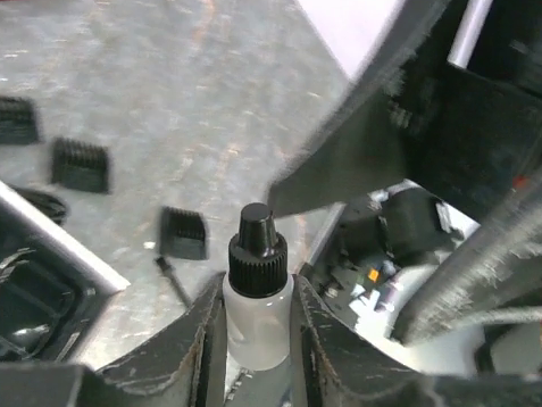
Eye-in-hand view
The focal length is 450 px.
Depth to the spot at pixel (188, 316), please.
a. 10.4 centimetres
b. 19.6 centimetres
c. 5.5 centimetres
a
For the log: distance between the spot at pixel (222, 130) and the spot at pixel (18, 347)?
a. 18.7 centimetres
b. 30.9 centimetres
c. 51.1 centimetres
b
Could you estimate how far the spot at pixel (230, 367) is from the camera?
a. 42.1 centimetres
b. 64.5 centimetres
a
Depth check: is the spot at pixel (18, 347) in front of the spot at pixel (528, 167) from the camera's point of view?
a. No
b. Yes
a
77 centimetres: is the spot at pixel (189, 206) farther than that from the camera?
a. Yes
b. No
b
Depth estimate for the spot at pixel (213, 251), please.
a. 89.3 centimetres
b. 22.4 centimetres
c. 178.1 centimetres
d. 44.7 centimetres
d
